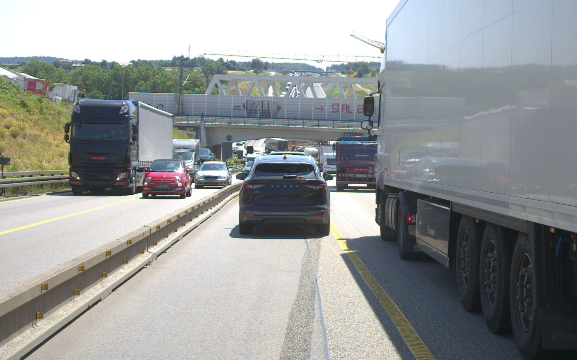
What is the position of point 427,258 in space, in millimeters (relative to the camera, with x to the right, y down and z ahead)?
(2065, 1198, 15045)

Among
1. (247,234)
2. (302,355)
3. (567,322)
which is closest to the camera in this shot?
(567,322)

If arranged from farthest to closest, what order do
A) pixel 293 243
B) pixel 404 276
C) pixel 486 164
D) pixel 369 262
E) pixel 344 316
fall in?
pixel 293 243, pixel 369 262, pixel 404 276, pixel 344 316, pixel 486 164

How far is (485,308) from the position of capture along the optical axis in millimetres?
9640

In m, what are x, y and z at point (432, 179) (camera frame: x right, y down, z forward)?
(1.81, 0.04, 12.75)

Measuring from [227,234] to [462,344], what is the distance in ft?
37.6

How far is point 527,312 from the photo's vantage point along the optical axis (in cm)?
808

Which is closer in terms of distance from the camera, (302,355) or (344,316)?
(302,355)

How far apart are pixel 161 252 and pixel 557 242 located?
368 inches

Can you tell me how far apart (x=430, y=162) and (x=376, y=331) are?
4153 millimetres

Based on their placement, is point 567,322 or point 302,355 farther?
point 302,355

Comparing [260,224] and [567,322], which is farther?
[260,224]

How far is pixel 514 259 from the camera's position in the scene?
8.86 meters

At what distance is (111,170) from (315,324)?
33.3 metres

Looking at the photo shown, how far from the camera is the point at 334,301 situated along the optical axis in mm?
11143

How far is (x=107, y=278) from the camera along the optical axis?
11.1m

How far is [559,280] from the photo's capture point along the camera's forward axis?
22.8ft

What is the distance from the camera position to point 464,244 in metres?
10.6

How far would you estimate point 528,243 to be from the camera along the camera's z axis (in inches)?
320

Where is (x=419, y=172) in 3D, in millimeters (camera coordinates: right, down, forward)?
(1819, -45, 14059)

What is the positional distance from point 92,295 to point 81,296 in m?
0.36

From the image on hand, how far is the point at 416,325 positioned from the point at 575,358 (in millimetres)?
3073

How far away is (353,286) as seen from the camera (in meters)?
12.4
